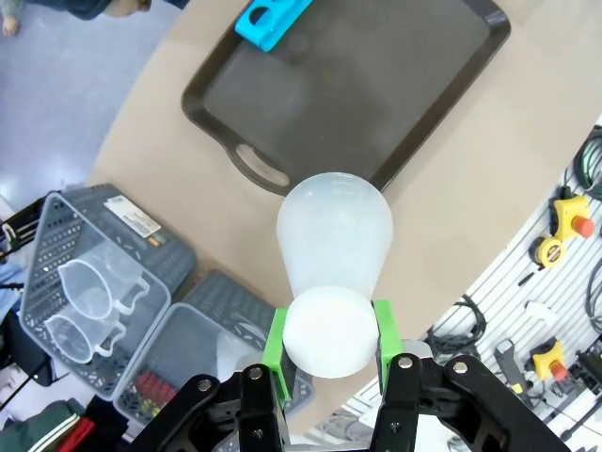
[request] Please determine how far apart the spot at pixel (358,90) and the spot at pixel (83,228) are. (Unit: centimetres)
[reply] 49.3 cm
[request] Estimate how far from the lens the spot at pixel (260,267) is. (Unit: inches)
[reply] 20.1 in
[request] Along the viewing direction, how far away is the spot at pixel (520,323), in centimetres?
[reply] 66.4 cm
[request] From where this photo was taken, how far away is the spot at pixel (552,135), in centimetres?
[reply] 40.9 cm
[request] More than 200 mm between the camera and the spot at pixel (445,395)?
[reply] No
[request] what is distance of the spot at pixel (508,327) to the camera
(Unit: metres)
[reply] 0.668 m
